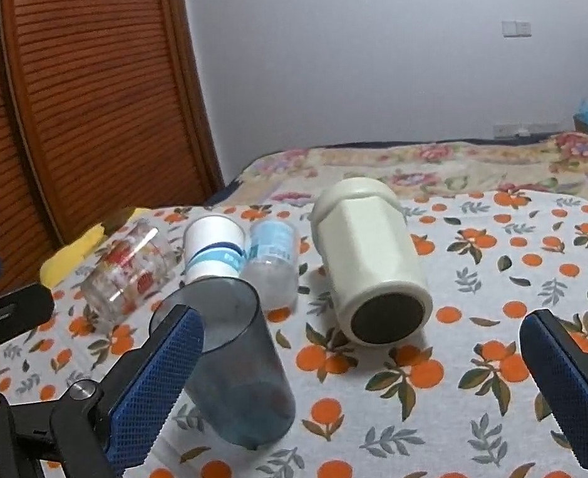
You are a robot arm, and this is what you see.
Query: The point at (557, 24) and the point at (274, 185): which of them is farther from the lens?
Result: The point at (557, 24)
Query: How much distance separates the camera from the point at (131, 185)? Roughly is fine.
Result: ~1134 mm
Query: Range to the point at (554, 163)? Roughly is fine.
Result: ~1052 mm
